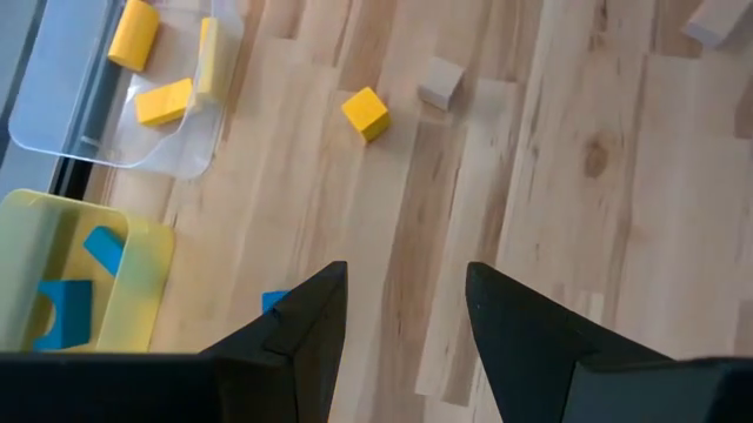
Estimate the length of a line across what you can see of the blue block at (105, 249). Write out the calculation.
Real span ≈ 2.8 cm
Opposite edges: (96, 259), (118, 238)
Apparent span = √((118 - 96)² + (259 - 238)²) = 30 px
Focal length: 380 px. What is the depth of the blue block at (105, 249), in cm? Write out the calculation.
Distance from the camera = focal length × real span / apparent span = 380 × 2.8 / 30 = 35.5 cm
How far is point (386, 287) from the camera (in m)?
0.326
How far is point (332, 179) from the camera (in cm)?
34.6
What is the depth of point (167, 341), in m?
0.348
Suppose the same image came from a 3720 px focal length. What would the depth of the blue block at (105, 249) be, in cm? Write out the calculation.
Distance from the camera = focal length × real span / apparent span = 3720 × 2.8 / 30 = 347.2 cm
